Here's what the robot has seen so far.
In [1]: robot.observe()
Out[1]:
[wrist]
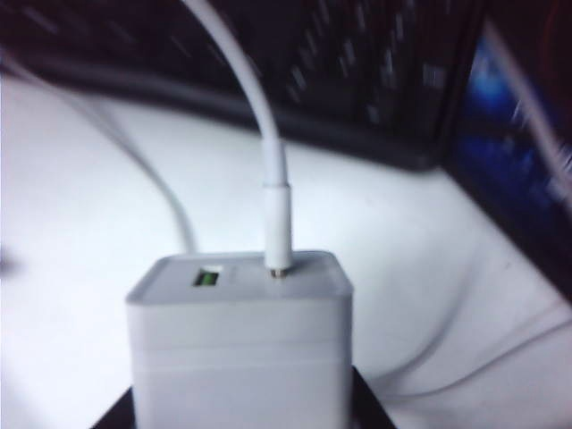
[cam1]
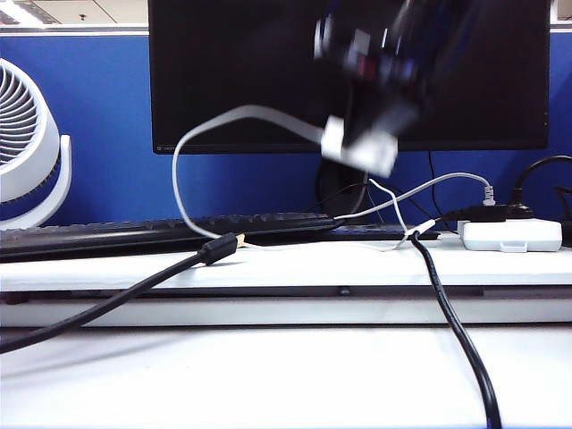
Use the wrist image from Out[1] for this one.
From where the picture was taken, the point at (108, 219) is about 21.9 centimeters away.
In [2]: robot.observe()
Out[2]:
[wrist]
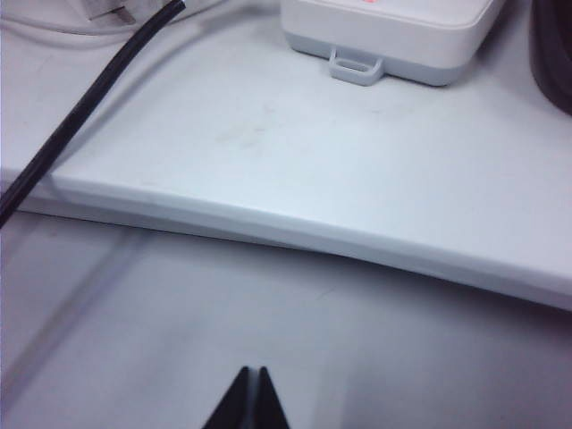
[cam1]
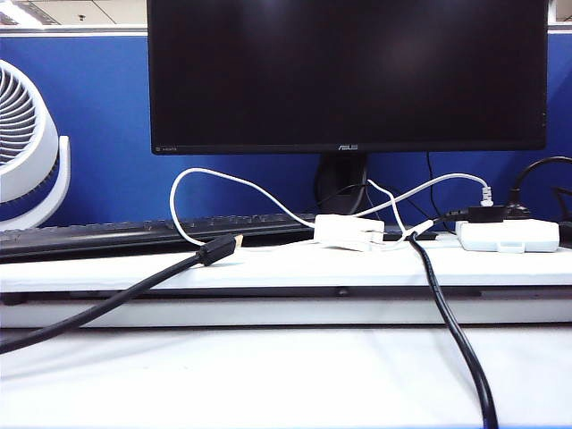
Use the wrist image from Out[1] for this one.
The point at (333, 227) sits 21.2 centimeters from the camera.
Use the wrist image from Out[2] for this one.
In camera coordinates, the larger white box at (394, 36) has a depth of 16.5 centimeters.
